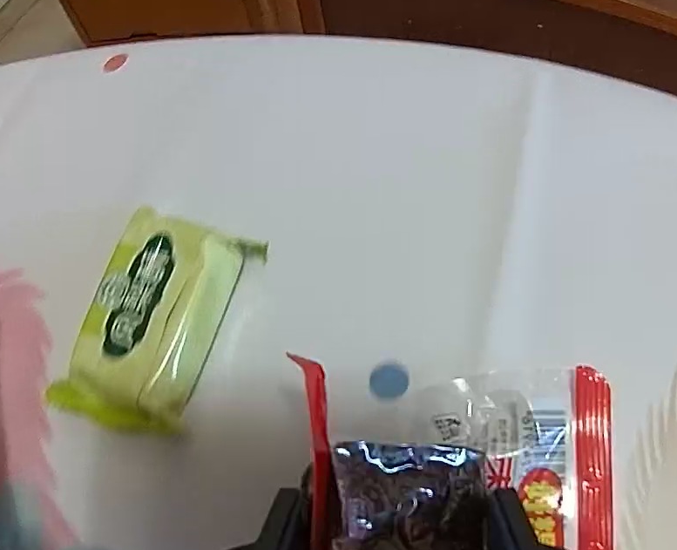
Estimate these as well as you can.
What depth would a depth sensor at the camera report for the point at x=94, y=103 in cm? 21.5 centimeters
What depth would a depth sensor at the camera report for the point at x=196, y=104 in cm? 20.1 centimeters
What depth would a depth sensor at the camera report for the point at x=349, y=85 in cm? 19.2 centimeters
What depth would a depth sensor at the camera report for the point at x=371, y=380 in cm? 13.9 centimeters
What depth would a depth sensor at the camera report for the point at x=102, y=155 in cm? 19.7 centimeters
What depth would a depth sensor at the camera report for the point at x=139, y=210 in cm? 16.3 centimeters
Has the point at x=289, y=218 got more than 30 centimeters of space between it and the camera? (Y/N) N
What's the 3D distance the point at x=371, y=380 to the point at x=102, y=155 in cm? 14.2 centimeters
